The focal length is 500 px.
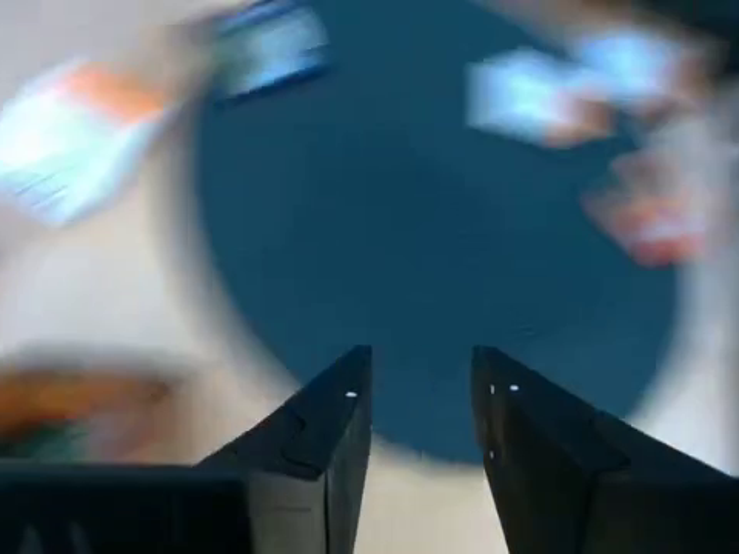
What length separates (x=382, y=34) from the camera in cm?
37.1

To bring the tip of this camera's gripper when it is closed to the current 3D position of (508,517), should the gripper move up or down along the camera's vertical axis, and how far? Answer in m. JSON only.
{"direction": "down", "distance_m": 0.019}

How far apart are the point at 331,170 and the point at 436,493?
0.668ft

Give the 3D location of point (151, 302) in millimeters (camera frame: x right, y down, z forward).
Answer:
(-118, 14, 268)

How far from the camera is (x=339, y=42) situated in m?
0.357

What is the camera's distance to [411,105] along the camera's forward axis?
1.167 ft

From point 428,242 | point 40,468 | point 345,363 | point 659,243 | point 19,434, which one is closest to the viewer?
point 40,468

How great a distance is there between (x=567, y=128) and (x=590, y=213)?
73mm

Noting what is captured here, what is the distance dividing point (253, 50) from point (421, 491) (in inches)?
11.77

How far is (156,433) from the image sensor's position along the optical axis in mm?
199

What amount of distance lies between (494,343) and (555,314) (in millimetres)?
51

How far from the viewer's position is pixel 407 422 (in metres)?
0.280

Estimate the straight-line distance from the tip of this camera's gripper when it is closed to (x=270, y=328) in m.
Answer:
0.181

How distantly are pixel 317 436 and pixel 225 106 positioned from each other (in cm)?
29.5

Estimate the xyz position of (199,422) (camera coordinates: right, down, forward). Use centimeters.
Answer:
(-8.4, 7.2, 24.5)

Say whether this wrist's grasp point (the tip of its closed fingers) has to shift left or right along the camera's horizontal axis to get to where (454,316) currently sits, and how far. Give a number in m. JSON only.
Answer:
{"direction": "right", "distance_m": 0.044}

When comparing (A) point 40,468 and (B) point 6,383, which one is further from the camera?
(B) point 6,383

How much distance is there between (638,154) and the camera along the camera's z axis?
0.401m

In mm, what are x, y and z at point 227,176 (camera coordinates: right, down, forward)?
(-86, -61, 301)

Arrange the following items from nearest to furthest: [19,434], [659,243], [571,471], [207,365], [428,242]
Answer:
[571,471], [19,434], [207,365], [428,242], [659,243]

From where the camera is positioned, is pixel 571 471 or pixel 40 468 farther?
pixel 571 471

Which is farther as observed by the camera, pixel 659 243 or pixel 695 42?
pixel 695 42

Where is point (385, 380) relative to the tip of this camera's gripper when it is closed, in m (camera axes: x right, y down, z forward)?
(0.000, 0.039, 0.175)

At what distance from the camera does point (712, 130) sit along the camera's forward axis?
0.441m

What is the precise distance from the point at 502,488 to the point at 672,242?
36.8 centimetres

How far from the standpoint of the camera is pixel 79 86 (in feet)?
0.978

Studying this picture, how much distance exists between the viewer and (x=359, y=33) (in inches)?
14.39
